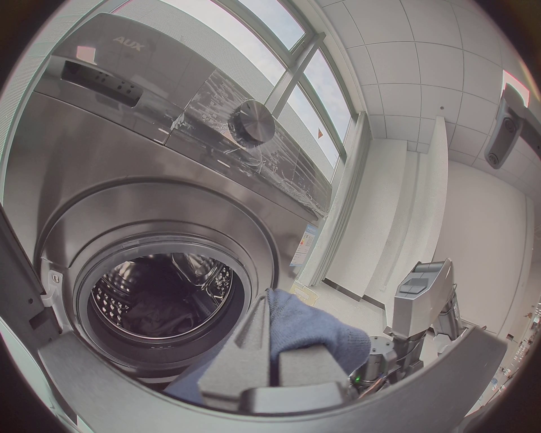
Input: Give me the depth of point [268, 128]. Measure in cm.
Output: ~17.8cm.
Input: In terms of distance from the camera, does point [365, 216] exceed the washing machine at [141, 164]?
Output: Yes.
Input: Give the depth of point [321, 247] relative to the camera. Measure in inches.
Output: ~71.6in.
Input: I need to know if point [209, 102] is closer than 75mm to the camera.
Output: No.
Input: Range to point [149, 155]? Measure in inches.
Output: ~4.4in.
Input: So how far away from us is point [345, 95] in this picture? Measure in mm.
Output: ~1617mm.
